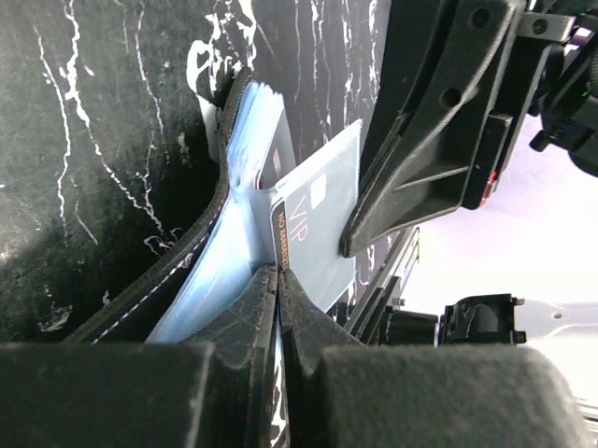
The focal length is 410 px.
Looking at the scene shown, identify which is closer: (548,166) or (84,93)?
(84,93)

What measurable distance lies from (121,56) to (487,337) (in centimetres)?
40.7

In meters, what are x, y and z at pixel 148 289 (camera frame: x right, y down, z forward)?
(-0.042, 0.018, 0.111)

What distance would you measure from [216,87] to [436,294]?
0.681 m

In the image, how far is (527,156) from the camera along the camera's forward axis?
62.0 cm

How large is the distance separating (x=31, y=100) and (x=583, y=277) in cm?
75.3

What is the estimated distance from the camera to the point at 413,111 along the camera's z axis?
18.6 centimetres

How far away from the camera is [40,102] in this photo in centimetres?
9.8

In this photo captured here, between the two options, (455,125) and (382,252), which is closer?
(455,125)

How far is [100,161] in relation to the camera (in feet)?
0.376

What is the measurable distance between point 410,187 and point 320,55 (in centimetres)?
12.4

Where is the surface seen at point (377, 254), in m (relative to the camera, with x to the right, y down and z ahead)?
(0.089, 0.035, 0.462)

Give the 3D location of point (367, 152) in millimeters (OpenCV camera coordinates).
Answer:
(31, -33, 187)

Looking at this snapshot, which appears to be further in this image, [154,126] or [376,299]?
[376,299]

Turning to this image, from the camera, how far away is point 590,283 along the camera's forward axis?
63.7cm

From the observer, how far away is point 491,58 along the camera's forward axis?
0.581 ft

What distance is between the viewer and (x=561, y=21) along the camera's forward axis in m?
0.169

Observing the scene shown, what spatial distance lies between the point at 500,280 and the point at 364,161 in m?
0.611

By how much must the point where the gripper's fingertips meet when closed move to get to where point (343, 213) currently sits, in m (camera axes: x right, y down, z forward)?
(0.027, -0.024, 0.022)

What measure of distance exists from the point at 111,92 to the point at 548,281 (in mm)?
726

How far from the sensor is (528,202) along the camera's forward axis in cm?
63.9

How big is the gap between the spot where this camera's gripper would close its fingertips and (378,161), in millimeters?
72

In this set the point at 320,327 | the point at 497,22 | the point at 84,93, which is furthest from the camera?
the point at 497,22

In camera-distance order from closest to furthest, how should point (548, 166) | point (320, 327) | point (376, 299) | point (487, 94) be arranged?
point (320, 327), point (487, 94), point (376, 299), point (548, 166)

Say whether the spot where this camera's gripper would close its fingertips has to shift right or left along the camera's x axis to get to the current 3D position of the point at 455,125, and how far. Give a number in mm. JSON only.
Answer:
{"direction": "right", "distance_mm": 83}

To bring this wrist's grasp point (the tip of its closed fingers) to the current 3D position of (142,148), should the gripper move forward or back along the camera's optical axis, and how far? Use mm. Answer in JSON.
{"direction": "back", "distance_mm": 19}

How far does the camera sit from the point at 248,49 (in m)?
0.186
